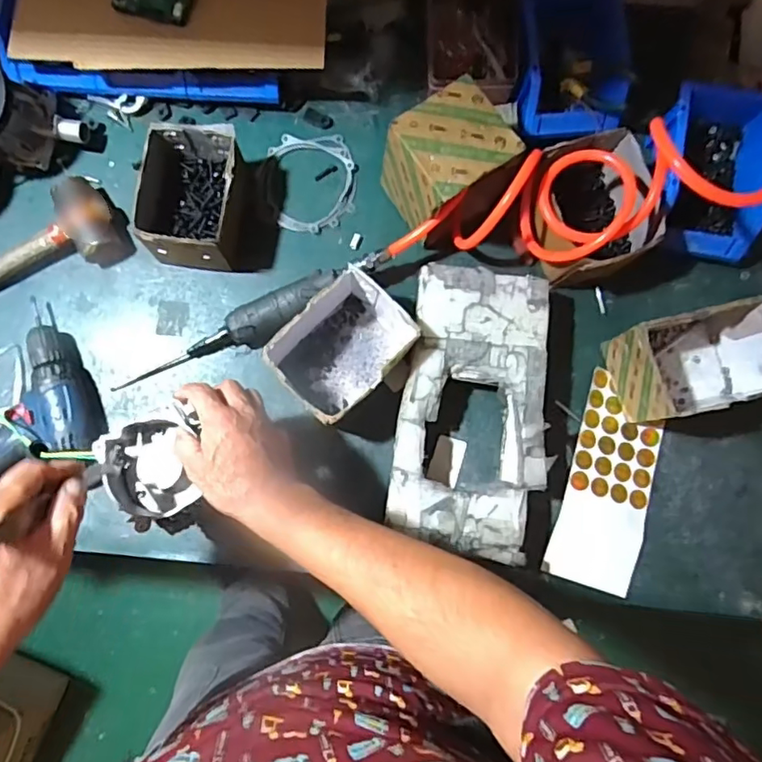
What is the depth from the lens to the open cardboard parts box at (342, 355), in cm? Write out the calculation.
Edge pixels: (292, 393), (391, 296)
Real span across the view ≈ 15.5 cm
Span in pixels = √((391 − 292)² + (393 − 296)²) = 139 px
Focal length ≈ 570 px
Distance from the camera = focal length × real span / span in pixels = 570 × 15.5 / 139 = 63.6 cm
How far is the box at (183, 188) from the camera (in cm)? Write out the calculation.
Edge pixels: (190, 124), (190, 268)
Real span across the view ≈ 16.7 cm
Span in pixels = 268 − 124 = 144 px
Distance from the camera = focal length × real span / span in pixels = 570 × 16.7 / 144 = 66.1 cm
